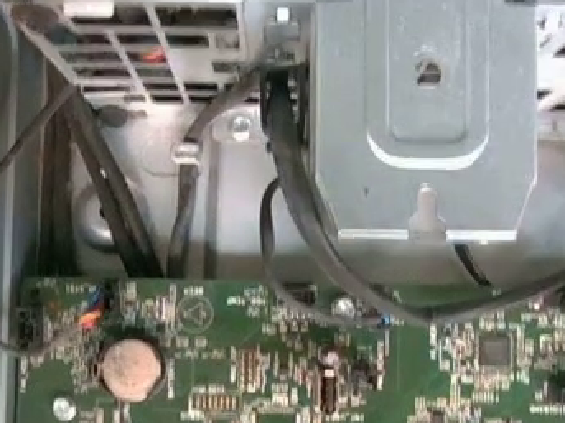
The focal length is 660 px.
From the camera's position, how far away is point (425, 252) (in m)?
0.236

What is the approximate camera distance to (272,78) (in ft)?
0.555

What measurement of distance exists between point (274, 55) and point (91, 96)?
0.260 feet

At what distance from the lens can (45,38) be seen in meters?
0.175

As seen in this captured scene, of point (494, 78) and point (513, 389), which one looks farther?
point (513, 389)

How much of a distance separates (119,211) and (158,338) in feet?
0.157

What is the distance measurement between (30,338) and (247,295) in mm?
74

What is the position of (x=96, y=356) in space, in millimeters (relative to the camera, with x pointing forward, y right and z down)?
(213, -62, 49)

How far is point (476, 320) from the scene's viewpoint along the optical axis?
0.730 ft

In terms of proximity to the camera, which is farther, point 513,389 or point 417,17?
point 513,389

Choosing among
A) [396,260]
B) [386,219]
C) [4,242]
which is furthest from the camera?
[396,260]

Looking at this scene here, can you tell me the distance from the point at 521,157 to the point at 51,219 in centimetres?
16.4

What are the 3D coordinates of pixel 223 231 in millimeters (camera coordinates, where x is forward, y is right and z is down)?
(238, -22, 7)

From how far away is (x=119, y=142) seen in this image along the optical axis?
0.800ft

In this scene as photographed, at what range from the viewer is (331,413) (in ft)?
0.710

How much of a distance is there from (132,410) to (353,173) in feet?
0.404

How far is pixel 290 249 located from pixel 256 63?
0.074 metres

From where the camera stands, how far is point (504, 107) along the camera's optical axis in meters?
0.147

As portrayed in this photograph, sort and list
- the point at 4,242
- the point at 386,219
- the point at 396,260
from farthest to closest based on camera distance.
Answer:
the point at 396,260
the point at 4,242
the point at 386,219

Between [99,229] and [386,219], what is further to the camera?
[99,229]

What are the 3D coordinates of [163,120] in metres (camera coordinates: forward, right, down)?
(0.245, -0.044, -0.033)

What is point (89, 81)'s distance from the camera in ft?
0.688

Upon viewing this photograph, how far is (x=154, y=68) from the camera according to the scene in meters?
0.198
